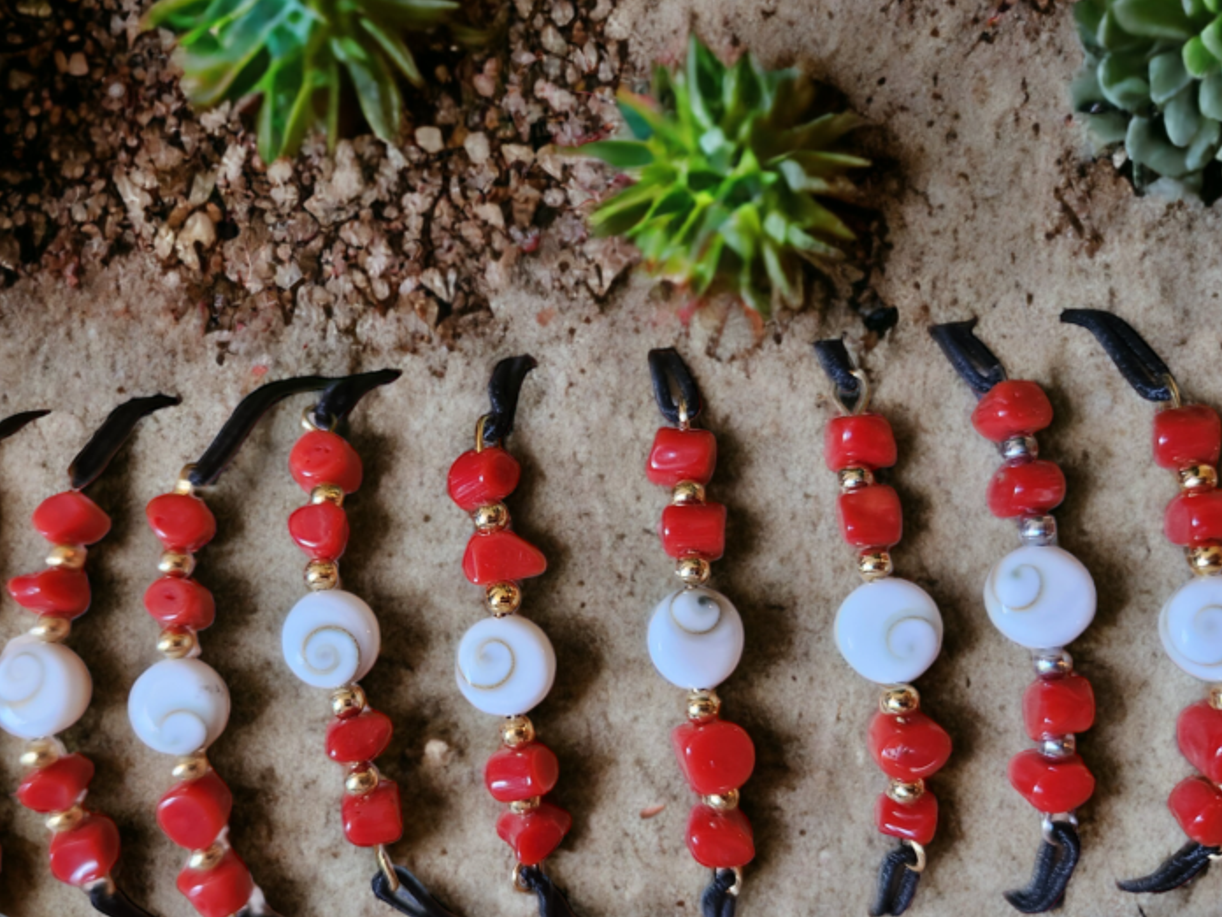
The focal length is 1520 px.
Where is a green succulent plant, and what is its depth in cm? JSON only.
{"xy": [733, 178], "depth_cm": 16.7}
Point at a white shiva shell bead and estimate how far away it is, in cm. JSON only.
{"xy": [1040, 596], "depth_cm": 17.6}
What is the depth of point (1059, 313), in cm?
18.2
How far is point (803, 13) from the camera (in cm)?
18.2
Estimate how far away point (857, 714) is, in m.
0.184
